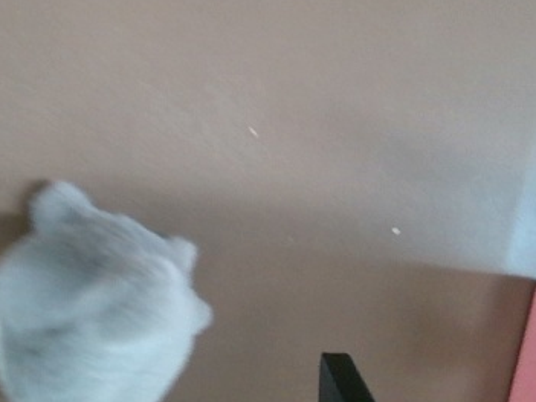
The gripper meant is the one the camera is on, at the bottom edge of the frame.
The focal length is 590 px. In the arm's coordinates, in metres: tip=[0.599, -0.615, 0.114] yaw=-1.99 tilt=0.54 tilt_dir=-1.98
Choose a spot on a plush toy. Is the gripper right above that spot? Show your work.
Plush toy: pixel (96, 314)
Spot straight below the gripper: (99, 344)
Gap right in the image ≈ 0.000 m
Gap up in the image ≈ 0.009 m
Image right, in the arm's axes = (cos(yaw), sin(yaw)) = (cos(-1.99), sin(-1.99)) = (-0.407, -0.913)
Image up, in the arm's axes = (-sin(yaw), cos(yaw)) = (0.913, -0.407)
Move = gap right × image right + gap up × image up = 0.000 × (-0.407, -0.913) + 0.009 × (0.913, -0.407) = (0.008, -0.004) m
New position = tip + move = (0.599, -0.615) + (0.008, -0.004) = (0.607, -0.619) m
Length of the move = √(0.008² + (-0.004)²) = 0.009 m
Lined up (within 0.02 m)? 0.009 < 0.02, so yes
